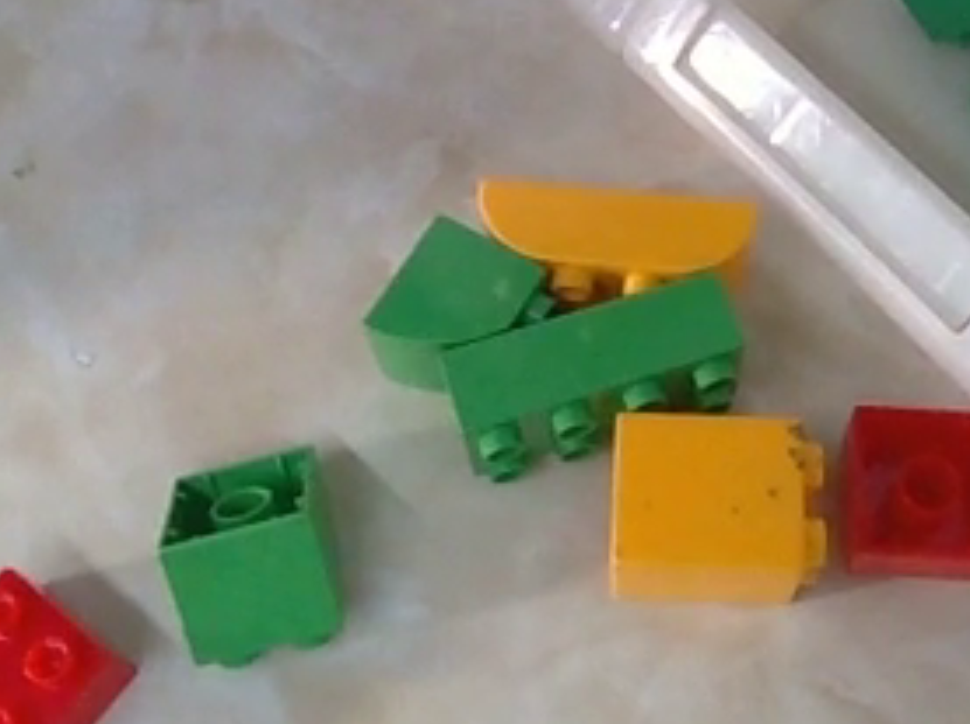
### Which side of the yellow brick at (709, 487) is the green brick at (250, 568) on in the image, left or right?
left

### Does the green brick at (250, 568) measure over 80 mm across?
No.

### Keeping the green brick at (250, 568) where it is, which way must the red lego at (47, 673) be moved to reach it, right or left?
right

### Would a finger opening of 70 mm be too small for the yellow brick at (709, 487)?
No.

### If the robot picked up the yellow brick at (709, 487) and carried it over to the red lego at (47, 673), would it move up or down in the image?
down

